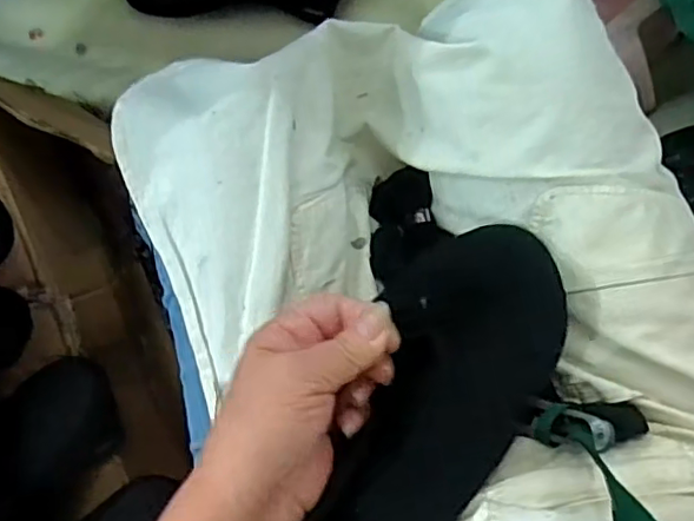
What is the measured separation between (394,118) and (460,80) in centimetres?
6.6

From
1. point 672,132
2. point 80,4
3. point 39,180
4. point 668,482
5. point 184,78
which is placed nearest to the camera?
point 668,482

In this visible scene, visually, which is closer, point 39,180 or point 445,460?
point 445,460

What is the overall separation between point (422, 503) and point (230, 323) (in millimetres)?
138

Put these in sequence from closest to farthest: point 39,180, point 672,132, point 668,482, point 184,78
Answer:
point 668,482 < point 184,78 < point 39,180 < point 672,132

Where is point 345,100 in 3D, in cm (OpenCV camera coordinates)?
(-0.1, -10.9, 45.7)

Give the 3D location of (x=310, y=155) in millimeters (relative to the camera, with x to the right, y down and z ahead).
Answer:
(-21, -61, 386)

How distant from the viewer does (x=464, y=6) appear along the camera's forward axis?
39.3 centimetres

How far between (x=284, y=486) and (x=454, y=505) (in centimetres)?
9.2

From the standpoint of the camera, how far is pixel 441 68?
38.5 cm

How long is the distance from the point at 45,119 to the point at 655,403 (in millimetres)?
490

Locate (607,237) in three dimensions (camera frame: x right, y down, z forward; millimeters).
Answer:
(140, -12, 363)

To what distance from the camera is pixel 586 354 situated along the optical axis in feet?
1.26

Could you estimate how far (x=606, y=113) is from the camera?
0.37 meters

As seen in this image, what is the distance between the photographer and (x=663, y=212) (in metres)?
0.37

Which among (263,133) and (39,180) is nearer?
(263,133)

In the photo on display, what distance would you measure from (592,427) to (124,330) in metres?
0.45

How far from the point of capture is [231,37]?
77.8 cm

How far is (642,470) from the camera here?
34.2 centimetres

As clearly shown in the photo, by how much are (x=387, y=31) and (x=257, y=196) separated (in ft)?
0.53

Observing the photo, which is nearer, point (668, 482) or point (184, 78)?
point (668, 482)

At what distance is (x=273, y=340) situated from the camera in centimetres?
32.5

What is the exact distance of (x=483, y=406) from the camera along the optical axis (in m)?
0.35
